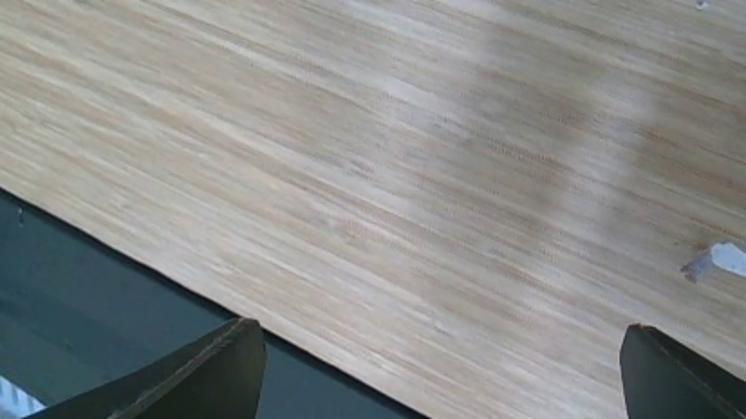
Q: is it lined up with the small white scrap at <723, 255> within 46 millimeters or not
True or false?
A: False
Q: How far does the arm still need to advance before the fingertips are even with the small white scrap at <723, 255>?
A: 27 millimeters
